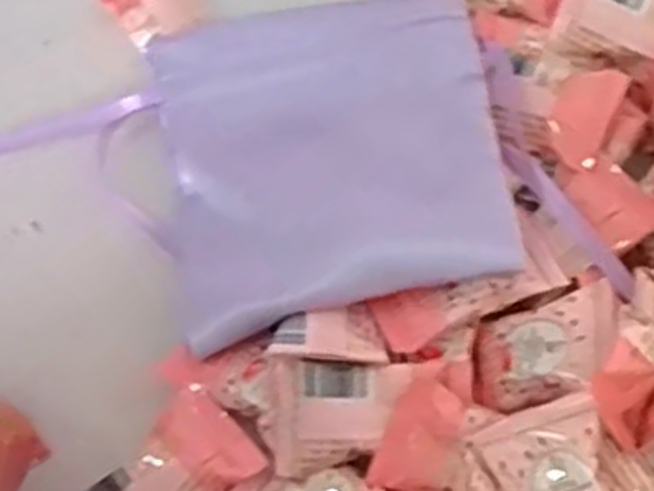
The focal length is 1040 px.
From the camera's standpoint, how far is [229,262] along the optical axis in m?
0.400

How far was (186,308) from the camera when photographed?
0.398 meters

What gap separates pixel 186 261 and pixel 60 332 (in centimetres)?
5.5

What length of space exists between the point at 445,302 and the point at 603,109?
0.098 m

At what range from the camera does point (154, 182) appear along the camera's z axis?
43.1 cm

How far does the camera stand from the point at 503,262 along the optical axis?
367 millimetres

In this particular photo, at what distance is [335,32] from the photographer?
43.6 cm

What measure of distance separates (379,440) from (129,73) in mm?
196

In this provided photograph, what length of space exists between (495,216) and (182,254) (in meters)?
0.124

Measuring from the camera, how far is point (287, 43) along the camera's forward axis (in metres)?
0.437

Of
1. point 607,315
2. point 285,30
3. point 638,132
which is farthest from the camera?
point 285,30

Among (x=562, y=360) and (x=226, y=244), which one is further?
(x=226, y=244)

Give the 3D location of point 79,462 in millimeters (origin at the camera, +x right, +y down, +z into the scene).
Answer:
(-89, 79, 386)

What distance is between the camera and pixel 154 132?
43.8 cm

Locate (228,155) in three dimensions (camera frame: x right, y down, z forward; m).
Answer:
(-0.039, -0.036, 0.423)

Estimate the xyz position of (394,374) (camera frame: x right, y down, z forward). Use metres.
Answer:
(0.024, 0.045, 0.363)

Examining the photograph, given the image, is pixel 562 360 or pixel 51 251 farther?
pixel 51 251

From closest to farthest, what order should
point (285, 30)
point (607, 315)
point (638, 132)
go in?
point (607, 315) → point (638, 132) → point (285, 30)

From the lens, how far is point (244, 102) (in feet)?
1.413

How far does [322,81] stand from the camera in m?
0.426

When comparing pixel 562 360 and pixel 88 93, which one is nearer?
pixel 562 360

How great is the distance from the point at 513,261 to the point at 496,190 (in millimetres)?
30

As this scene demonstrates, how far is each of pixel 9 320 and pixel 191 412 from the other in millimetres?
91
